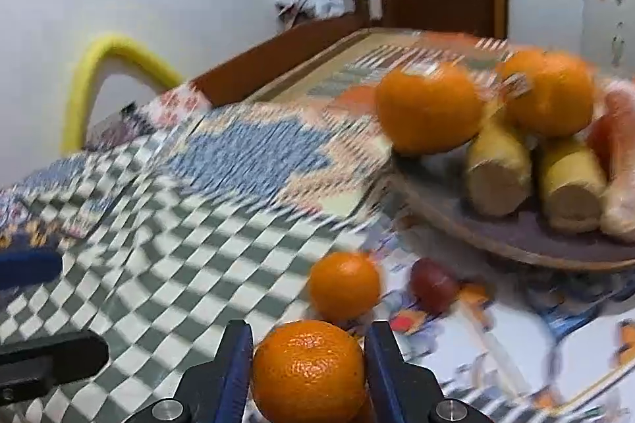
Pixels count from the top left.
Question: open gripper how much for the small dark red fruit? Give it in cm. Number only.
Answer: 2.4

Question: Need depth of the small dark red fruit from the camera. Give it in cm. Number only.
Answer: 17.5

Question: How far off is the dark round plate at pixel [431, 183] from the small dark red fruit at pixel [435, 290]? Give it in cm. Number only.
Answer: 8.3

